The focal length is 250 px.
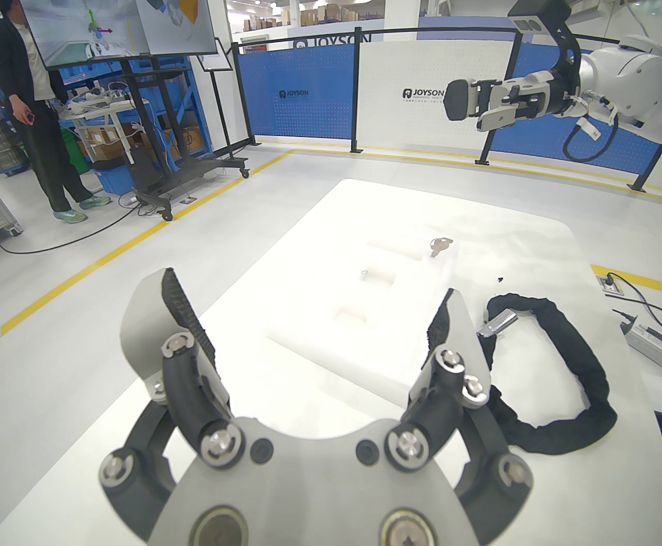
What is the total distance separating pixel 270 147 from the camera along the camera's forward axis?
337.6cm

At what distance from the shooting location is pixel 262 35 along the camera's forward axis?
108.16 inches

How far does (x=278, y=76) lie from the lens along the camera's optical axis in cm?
285.8

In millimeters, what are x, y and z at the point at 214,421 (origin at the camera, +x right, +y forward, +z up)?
(-29, 70, -41)

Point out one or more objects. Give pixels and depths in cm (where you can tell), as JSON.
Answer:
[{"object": "small ring", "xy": [363, 274]}, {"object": "small silver key", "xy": [438, 245], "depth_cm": 41.7}]

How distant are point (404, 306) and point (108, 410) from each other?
1.208 ft

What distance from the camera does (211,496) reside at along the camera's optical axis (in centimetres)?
5.5

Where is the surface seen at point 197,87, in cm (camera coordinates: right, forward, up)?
(-126.2, 252.2, 203.0)

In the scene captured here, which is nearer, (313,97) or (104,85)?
(104,85)

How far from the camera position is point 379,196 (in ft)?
2.182

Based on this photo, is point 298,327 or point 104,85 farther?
point 104,85

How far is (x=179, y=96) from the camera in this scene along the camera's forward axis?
94.69 inches

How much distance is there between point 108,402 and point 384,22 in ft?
11.894

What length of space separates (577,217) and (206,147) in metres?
3.611

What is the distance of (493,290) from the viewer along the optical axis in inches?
15.86

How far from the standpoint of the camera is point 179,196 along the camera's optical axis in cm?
226.0

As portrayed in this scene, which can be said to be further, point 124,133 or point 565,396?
point 124,133

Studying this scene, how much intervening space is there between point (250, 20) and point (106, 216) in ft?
9.119
